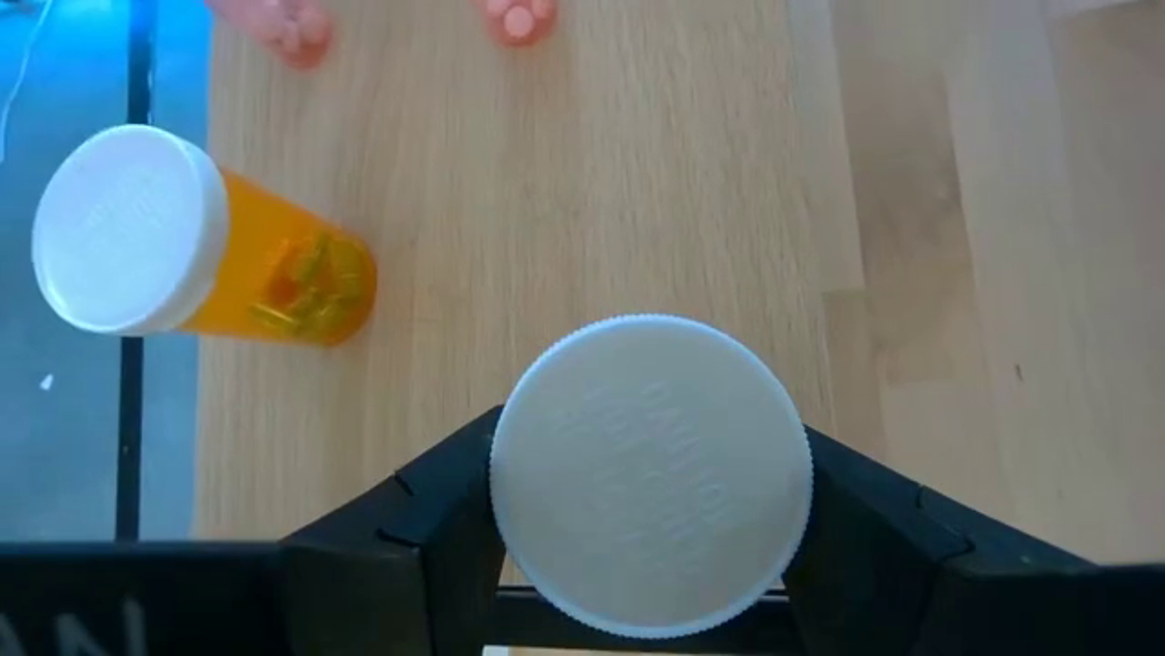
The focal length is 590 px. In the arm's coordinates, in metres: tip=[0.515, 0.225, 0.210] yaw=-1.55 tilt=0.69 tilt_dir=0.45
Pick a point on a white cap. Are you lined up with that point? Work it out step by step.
White cap: pixel (650, 478)
Going straight down, the gripper lands at: (641, 437)
Offset right in the image ≈ 0.007 m
Offset up in the image ≈ -0.008 m
Image right, in the arm's axes = (cos(yaw), sin(yaw)) = (cos(-1.55), sin(-1.55)) = (0.021, -1.000)
Image up, in the arm's axes = (-sin(yaw), cos(yaw)) = (1.000, 0.021)
Move = offset right × image right + offset up × image up = 0.007 × (0.021, -1.000) + (-0.008) × (1.000, 0.021) = (-0.008, -0.007) m
Target = tip + move = (0.515, 0.225) + (-0.008, -0.007) = (0.507, 0.218) m
Length of the move = √((-0.008)² + (-0.007)²) = 0.011 m
Lined up (within 0.02 m)? 0.011 < 0.02, so yes
